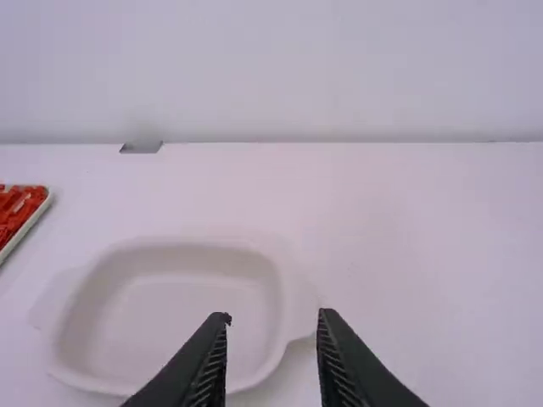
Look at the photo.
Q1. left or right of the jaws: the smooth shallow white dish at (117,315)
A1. Left

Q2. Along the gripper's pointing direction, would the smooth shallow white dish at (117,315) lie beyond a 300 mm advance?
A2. No

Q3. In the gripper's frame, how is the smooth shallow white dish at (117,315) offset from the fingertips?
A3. Left by 148 mm; down by 156 mm; forward by 166 mm

